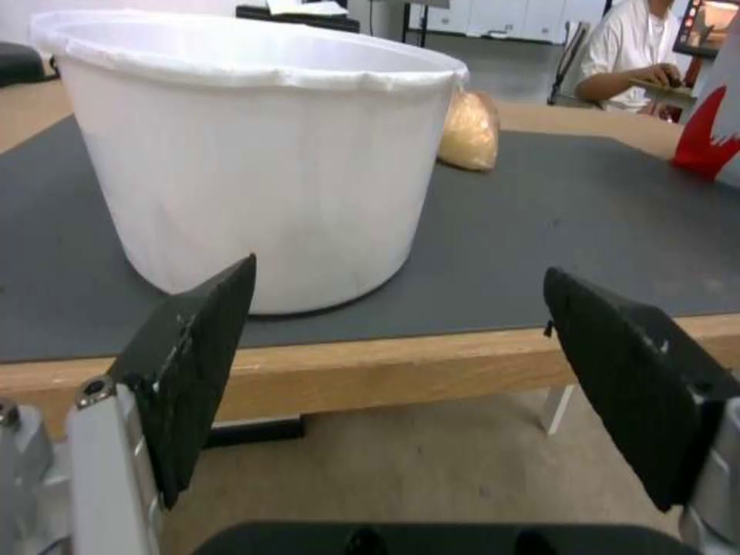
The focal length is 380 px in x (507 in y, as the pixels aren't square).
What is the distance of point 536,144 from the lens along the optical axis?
538 mm

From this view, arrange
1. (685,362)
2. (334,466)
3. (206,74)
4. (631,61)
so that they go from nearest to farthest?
(685,362)
(206,74)
(334,466)
(631,61)

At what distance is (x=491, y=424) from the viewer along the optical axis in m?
1.243

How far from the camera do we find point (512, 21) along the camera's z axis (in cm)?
293.5

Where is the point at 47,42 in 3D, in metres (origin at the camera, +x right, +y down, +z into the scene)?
(-0.138, -0.076, 0.158)

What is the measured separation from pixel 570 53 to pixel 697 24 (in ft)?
2.926

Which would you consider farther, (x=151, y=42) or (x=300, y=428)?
(x=300, y=428)

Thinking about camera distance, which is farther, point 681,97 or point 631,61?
point 631,61

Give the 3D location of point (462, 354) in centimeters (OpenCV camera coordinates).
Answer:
(5.2, 3.1, 20.8)

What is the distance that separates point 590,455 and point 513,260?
1179 mm

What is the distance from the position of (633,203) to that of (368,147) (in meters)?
0.347

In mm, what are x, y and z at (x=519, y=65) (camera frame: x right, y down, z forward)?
(1308, -1406, 3250)

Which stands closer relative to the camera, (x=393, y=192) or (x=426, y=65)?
(x=393, y=192)

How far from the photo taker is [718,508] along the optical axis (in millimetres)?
73

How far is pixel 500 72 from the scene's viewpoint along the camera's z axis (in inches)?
127.49

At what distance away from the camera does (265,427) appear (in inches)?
44.00

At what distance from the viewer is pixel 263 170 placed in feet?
0.559

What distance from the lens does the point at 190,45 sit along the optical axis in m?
0.276

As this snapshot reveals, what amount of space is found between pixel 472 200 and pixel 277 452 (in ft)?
3.103

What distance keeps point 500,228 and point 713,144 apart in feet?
1.330

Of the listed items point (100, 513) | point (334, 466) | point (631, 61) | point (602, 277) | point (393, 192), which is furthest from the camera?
point (631, 61)

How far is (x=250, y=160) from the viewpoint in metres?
0.167

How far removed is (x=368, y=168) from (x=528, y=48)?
362.3 centimetres
